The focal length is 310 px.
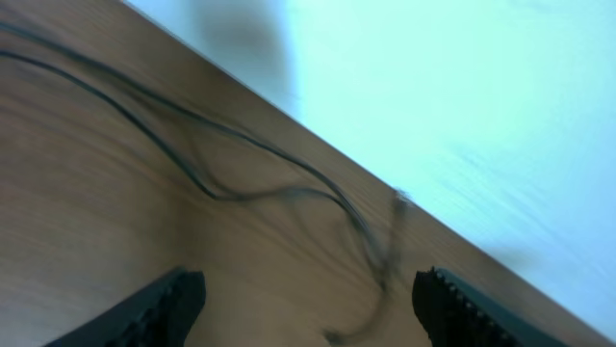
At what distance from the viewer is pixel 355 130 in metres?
0.404

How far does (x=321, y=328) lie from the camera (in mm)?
392

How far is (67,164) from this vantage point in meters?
0.287

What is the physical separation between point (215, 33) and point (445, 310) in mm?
346

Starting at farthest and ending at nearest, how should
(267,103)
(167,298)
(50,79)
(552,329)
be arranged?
(552,329) → (267,103) → (50,79) → (167,298)

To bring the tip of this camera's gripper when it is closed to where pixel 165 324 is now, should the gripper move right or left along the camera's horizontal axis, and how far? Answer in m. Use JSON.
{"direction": "left", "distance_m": 0.036}

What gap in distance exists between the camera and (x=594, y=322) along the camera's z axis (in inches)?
29.54

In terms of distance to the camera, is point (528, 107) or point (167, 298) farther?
point (528, 107)

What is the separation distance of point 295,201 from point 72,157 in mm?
240

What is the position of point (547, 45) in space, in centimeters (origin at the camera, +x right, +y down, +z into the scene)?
(17.3, -9.4, 22.6)

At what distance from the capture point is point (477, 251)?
0.594 m

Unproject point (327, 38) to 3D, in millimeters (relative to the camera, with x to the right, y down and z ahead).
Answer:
(16, -127, 291)

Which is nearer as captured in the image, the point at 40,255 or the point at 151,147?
the point at 40,255

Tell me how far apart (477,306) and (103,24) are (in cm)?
40.5

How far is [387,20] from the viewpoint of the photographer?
0.836 ft

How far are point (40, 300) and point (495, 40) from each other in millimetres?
423

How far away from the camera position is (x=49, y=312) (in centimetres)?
26.2

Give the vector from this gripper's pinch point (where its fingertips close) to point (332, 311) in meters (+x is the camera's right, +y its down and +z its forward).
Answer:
(0.030, 0.145, 0.310)

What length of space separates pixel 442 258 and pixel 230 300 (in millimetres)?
369

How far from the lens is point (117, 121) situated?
1.032 feet

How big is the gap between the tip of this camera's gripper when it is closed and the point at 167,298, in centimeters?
3.9

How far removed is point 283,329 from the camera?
0.365 metres

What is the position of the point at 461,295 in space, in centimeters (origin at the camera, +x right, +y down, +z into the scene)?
(3.7, 2.9, 7.5)

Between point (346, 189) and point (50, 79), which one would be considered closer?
point (50, 79)

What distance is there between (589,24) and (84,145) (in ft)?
1.370

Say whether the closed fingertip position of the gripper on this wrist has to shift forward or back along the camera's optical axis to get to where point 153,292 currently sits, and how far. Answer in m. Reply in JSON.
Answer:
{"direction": "back", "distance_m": 0.021}

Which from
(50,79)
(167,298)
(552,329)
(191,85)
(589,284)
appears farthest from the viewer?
(552,329)
